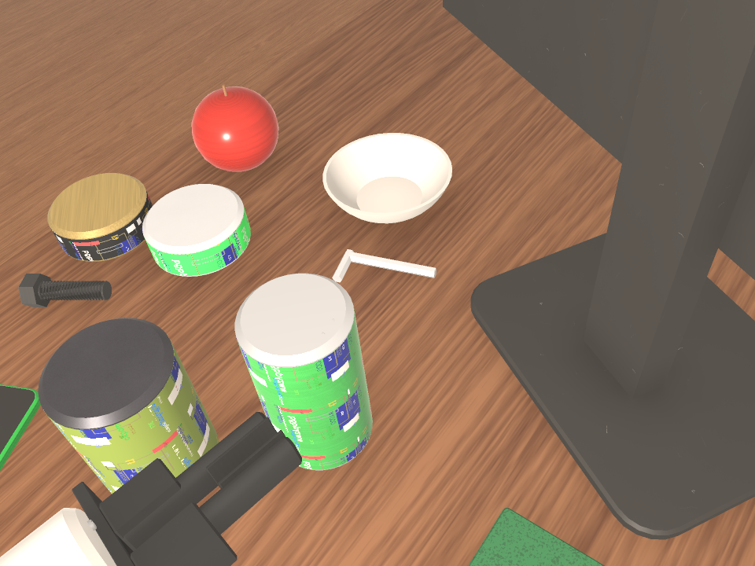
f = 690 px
Say the depth of the can at pixel column 125, row 401. Use centimetres. Answer in a sentence. The camera sees the can at pixel column 125, row 401 at a depth of 36.0 centimeters.
If I'm looking through this camera, how far away is the bowl at pixel column 388, row 177 in centimetres? Answer in a sentence. The camera sees the bowl at pixel column 388, row 177 at a depth of 63.3 centimeters.
distance from the hex key at pixel column 381, row 264 to the bowl at pixel column 388, row 177 in centimetres? Answer in a sentence. The hex key at pixel column 381, row 264 and the bowl at pixel column 388, row 177 are 11.2 centimeters apart.
i need the depth for point column 636, row 439
Use centimetres. Answer in a sentence. The distance between the lens and point column 636, row 439 is 43.0 centimeters.
How far from the can at pixel column 125, row 401 is point column 33, row 75 in centimetres? Answer in a sentence. Point column 33, row 75 and the can at pixel column 125, row 401 are 236.7 centimeters apart.
